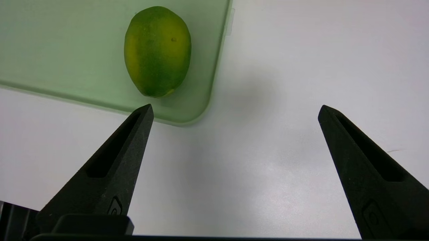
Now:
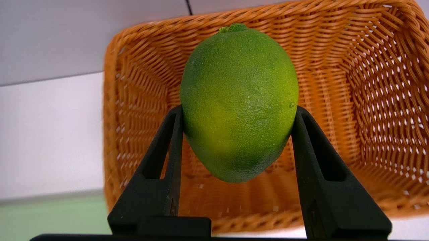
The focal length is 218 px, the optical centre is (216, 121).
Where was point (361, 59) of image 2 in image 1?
out of view
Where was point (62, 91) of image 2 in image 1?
out of view
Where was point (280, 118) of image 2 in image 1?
moved
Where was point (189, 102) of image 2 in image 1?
moved
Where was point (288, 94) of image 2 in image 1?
moved
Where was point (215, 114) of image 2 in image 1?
moved
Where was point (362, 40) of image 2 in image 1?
out of view
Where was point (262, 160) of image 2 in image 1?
on the gripper
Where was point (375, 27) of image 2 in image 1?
out of view
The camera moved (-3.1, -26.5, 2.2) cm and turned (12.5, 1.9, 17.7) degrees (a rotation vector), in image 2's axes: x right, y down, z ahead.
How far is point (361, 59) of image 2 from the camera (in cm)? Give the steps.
Same point in image 1: out of view, so can't triangulate
Depth by eye ≈ 23.5 cm
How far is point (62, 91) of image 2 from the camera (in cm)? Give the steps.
Same point in image 1: out of view, so can't triangulate
Depth by eye ≈ 30.4 cm
